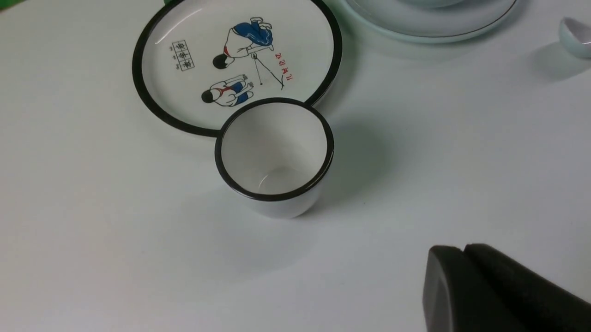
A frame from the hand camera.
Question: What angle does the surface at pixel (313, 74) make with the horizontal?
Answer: 19°.

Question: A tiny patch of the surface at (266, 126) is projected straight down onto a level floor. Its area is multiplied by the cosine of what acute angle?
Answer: 77°.

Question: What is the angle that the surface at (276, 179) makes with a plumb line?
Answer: 74°.

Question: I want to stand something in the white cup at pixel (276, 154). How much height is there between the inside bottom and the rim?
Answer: 72 millimetres.

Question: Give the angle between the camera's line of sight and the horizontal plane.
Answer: 62°.

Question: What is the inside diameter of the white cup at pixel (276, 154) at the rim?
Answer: 68 millimetres.

